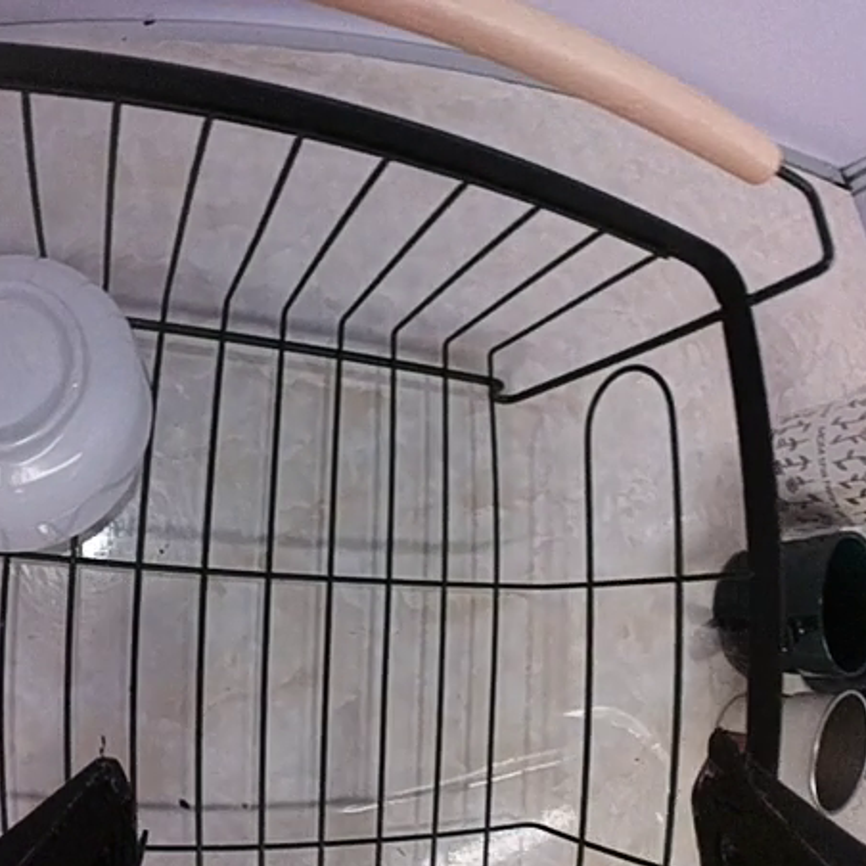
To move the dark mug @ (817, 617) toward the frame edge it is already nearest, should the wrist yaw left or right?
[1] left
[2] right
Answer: 1
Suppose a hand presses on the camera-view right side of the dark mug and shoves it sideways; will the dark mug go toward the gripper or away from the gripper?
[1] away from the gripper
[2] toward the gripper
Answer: 2
